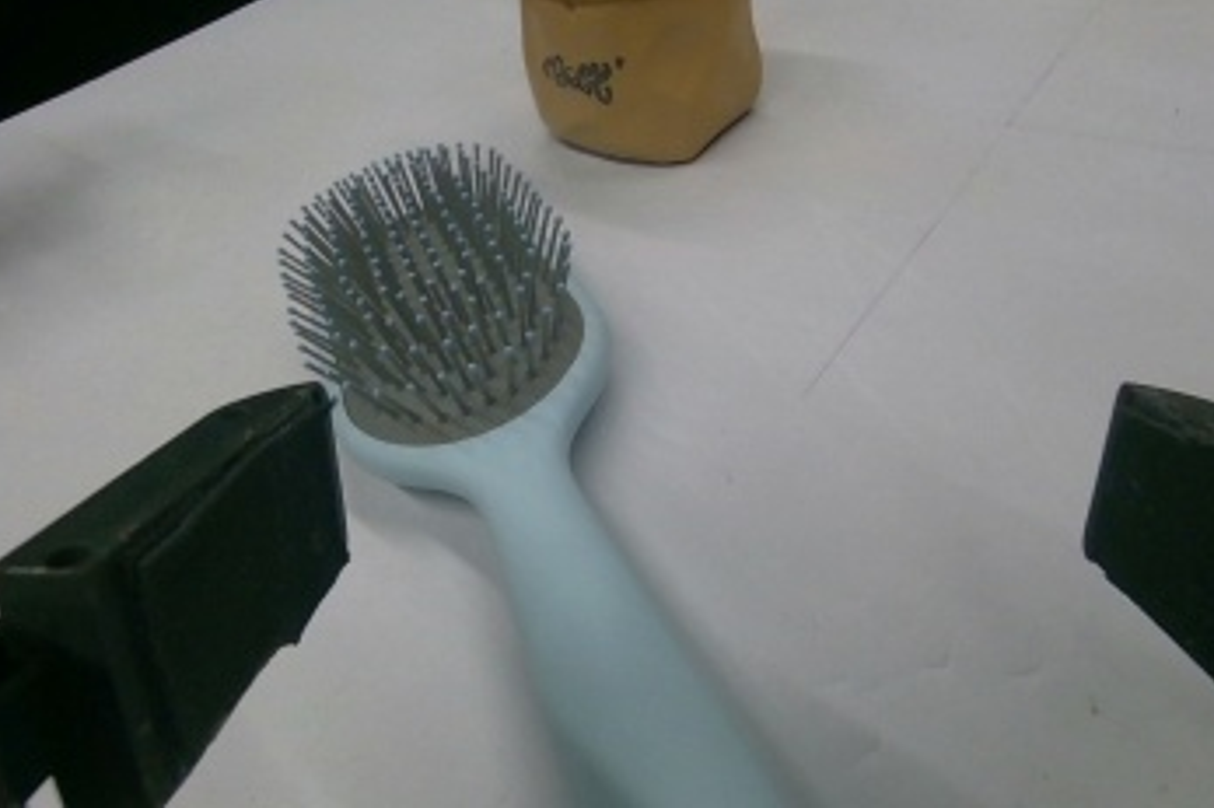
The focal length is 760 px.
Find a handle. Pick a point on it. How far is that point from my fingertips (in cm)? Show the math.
Where the fingertips would meet: pixel (709, 432), depth ≈ 11.2 cm
Handle: pixel (652, 743), depth ≈ 13.1 cm
Ahead = object depth − fingertip depth = 13.1 − 11.2 = 1.9 cm
Right of the fingertips ≈ -0.8 cm
Down from the fingertips ≈ 5.5 cm
Total distance = √(ahead² + right² + down²) = √(1.9² + (-0.8)² + 5.5²) = 5.9 cm
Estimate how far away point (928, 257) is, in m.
0.208
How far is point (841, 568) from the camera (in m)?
0.148
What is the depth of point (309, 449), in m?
0.079
